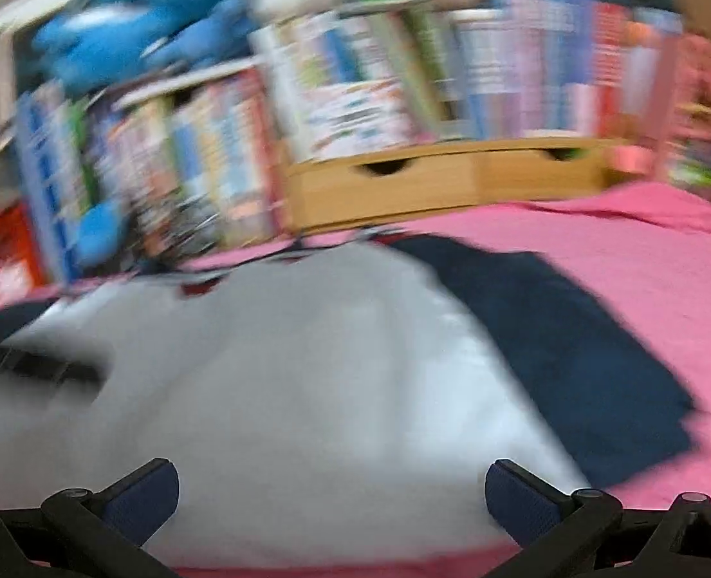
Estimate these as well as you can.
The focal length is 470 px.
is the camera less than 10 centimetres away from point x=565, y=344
no
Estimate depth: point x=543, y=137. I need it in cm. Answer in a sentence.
Judging by eye, point x=543, y=137 is 60.2 centimetres from the camera.
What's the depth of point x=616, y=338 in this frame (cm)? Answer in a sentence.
Point x=616, y=338 appears at a camera distance of 20.9 centimetres.
